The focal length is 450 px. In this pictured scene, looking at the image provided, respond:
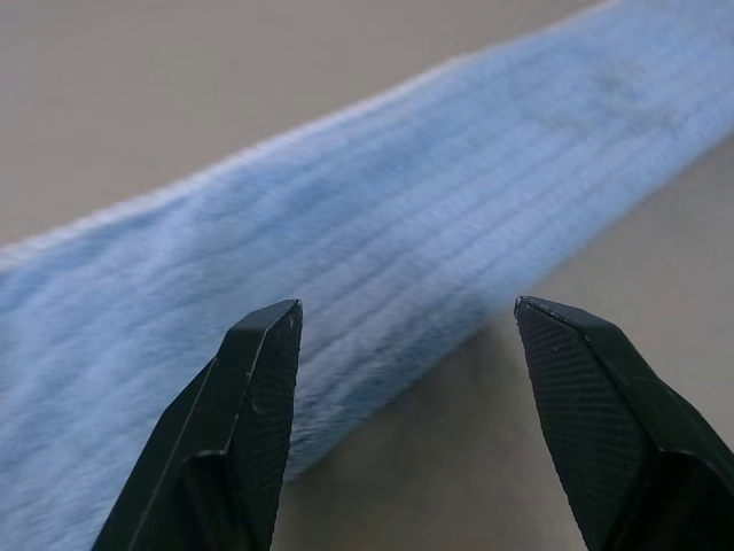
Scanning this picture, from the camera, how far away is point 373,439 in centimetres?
12.2

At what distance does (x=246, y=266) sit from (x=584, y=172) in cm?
13.5

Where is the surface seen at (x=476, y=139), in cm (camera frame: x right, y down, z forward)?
(4.5, -5.6, 18.4)

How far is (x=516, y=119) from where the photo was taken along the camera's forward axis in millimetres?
191

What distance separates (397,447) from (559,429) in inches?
1.94

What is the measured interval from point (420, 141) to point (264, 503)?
148mm

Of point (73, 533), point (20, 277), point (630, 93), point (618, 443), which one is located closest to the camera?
point (618, 443)

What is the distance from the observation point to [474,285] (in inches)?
5.74

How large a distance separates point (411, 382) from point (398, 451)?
0.02 meters

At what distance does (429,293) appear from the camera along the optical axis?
0.14 metres

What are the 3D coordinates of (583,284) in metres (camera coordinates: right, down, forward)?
(0.075, 0.002, 0.155)

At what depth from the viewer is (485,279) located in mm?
148

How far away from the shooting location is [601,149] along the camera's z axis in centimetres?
18.4

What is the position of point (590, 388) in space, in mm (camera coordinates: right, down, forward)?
(36, 18, 72)

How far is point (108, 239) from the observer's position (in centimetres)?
15.8

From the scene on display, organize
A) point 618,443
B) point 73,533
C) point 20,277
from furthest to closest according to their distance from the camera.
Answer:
point 20,277
point 73,533
point 618,443

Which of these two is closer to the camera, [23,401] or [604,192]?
[23,401]

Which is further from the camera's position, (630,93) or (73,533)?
(630,93)

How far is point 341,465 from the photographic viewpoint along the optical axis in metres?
0.12

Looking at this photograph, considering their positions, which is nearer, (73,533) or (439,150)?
(73,533)

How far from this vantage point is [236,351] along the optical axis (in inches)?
2.88

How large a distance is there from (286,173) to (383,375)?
0.08m
